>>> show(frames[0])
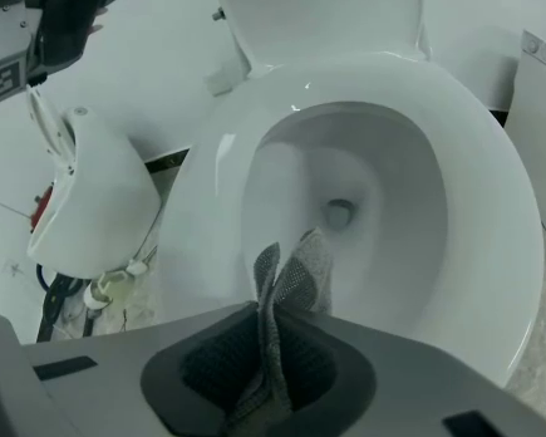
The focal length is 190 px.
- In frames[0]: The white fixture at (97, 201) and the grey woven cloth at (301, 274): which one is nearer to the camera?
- The grey woven cloth.
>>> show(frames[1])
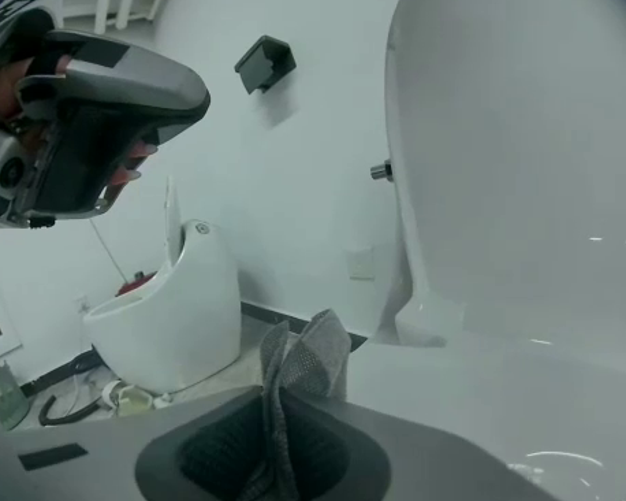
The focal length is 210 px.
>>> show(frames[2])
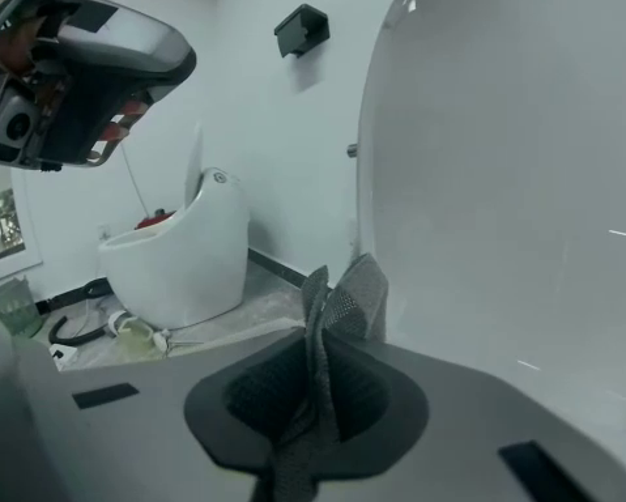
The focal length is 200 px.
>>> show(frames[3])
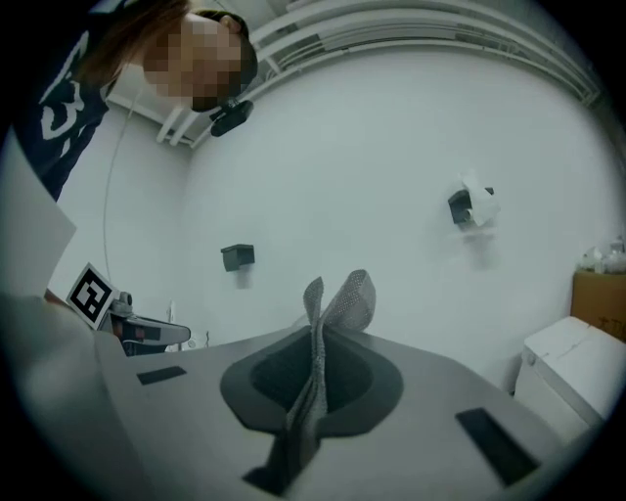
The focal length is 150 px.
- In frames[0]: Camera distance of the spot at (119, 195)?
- 69.4 cm.
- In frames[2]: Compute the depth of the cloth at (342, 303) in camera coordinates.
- 10.9 cm.
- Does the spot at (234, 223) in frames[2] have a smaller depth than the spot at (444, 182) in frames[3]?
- No.
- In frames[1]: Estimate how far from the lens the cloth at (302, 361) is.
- 9.9 cm.
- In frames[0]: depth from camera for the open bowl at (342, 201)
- 44.8 cm.
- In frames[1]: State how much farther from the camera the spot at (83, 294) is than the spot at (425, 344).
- 72.6 cm.
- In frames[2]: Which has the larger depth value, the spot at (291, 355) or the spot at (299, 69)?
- The spot at (299, 69).
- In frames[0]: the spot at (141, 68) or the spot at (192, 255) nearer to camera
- The spot at (192, 255).
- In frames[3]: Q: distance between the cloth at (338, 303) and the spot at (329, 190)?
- 67.3 cm.
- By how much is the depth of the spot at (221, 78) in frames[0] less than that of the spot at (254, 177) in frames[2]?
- 39.7 cm.
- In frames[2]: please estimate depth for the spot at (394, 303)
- 17.1 cm.
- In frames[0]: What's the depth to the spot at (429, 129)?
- 17.6 cm.
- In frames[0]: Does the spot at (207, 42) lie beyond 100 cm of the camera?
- No.
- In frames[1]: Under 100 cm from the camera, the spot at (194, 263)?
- Yes.
